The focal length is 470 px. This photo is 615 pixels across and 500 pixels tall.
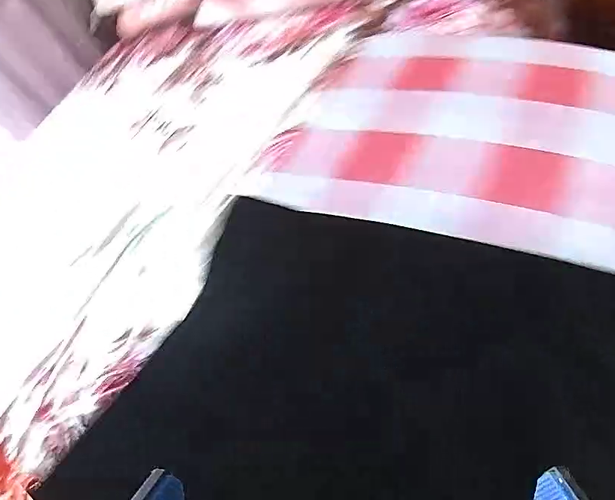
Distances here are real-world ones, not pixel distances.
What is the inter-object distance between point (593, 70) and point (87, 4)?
9.246 ft

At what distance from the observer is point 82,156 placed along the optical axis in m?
1.261

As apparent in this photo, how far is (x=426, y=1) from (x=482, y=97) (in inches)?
29.24

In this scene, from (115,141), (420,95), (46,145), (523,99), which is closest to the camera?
(523,99)

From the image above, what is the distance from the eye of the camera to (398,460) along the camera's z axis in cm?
22.4

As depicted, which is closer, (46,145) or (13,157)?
(46,145)

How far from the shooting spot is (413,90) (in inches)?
15.51

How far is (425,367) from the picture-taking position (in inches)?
9.77

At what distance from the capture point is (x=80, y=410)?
686 mm

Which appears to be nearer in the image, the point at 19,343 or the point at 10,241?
the point at 19,343

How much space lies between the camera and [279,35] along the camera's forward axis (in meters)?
1.098

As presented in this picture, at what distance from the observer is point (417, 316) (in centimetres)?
26.8

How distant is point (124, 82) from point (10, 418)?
113.3 centimetres

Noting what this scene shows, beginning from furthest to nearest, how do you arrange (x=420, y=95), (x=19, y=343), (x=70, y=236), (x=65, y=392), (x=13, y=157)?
1. (x=13, y=157)
2. (x=70, y=236)
3. (x=19, y=343)
4. (x=65, y=392)
5. (x=420, y=95)

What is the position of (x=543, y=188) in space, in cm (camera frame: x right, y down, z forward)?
(15.5, -4.8, 28.3)

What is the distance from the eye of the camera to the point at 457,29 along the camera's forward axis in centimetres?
82.2

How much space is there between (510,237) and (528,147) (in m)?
0.083

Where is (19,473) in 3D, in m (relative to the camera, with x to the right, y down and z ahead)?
(-0.529, 0.354, 0.640)

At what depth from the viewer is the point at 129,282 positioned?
796mm

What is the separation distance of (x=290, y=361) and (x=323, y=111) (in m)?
0.247

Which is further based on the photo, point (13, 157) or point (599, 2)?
point (13, 157)

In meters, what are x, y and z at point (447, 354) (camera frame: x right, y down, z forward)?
(0.078, 0.057, 0.246)

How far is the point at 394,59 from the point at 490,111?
0.135 m
